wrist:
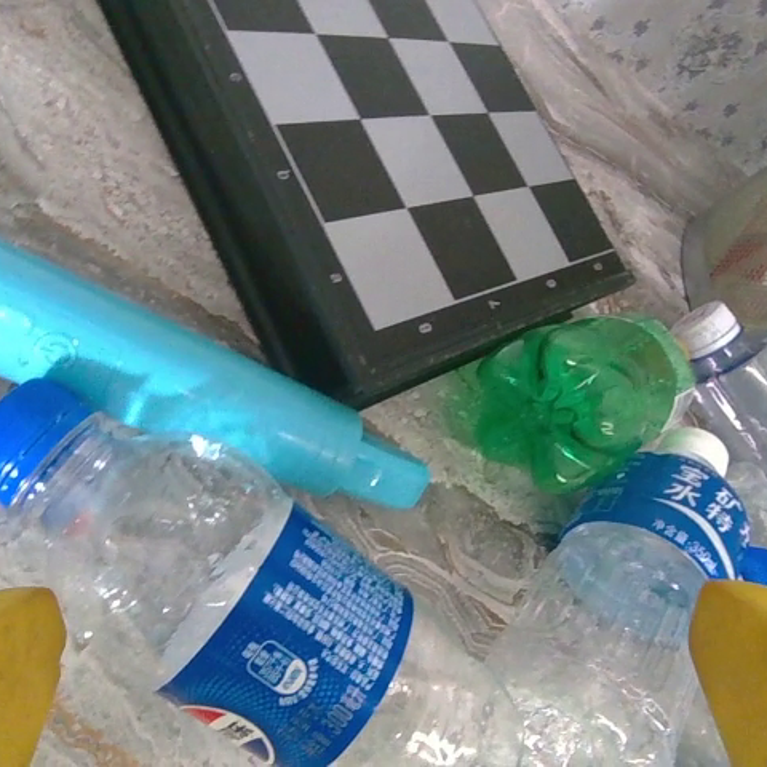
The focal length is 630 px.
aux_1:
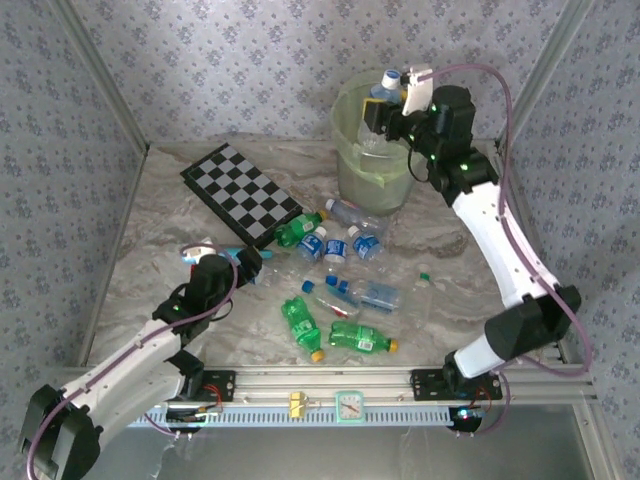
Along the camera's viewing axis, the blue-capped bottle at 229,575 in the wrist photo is 141 millimetres out.
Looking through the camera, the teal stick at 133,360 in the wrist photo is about 168 millimetres away.
